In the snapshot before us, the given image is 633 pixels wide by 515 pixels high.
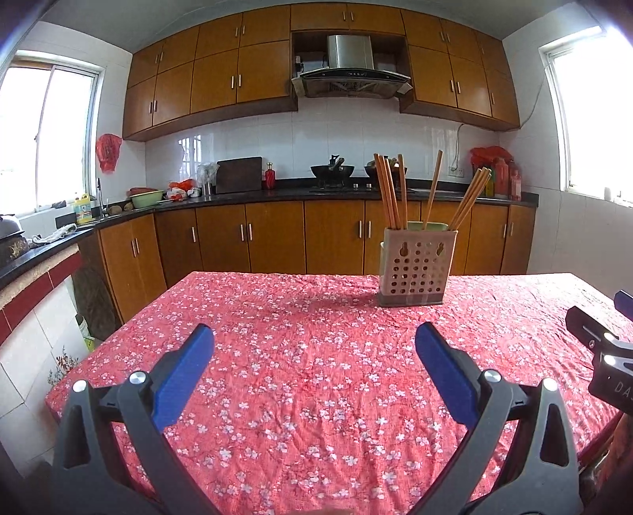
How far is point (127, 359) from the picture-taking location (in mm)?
253

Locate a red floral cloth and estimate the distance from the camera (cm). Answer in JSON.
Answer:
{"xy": [317, 349], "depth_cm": 31.5}

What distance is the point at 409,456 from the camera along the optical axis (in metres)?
0.151

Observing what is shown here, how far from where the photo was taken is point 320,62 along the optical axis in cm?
161.0

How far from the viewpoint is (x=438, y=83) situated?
1.324 m

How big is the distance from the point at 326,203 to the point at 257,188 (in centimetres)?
75.5

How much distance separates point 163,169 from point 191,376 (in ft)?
8.367

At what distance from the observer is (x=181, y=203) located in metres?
1.547

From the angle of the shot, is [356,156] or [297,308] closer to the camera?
[297,308]

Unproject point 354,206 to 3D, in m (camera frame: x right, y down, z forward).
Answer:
(0.241, -0.321, 1.466)

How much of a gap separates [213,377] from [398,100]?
227.0 centimetres

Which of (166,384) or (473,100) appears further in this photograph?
(473,100)

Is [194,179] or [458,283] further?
[194,179]

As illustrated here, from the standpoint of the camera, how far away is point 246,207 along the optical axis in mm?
1487

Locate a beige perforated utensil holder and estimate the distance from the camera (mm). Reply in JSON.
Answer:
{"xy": [416, 273], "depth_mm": 395}

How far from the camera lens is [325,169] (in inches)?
61.80

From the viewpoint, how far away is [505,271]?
1553 millimetres

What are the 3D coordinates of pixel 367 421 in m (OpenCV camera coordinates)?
(0.051, 0.160, 0.197)

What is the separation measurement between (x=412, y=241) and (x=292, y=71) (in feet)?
5.730
